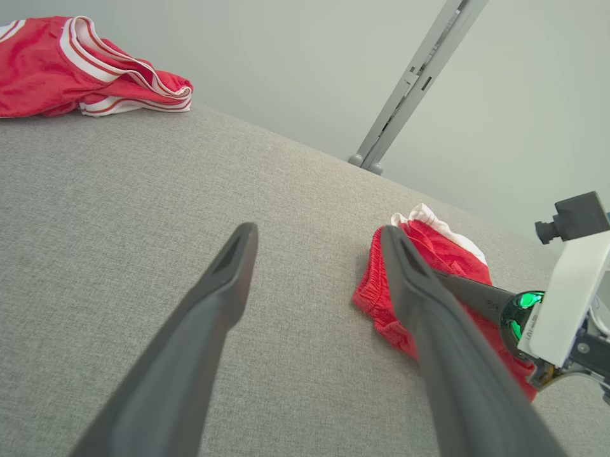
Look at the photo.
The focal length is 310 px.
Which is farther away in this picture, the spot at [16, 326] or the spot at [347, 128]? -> the spot at [347, 128]
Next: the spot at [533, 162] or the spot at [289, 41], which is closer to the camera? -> the spot at [289, 41]
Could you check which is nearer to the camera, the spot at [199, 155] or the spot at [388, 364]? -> the spot at [388, 364]
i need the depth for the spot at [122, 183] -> 11.3 inches
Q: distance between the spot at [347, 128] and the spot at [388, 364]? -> 26.7 inches
